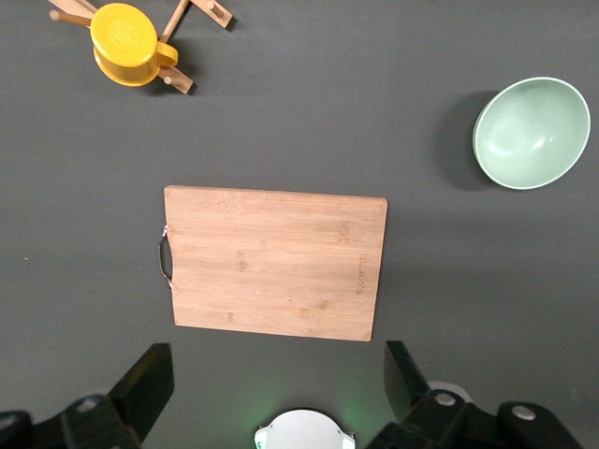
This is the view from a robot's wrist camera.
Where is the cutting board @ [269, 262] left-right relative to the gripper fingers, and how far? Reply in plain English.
4.2 cm to the left or so.
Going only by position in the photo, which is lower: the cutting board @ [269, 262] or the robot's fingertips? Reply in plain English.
In the photo, the robot's fingertips appear lower than the cutting board @ [269, 262].
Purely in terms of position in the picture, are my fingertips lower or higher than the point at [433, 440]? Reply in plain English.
In the picture, the fingertips appear higher than the point at [433, 440].
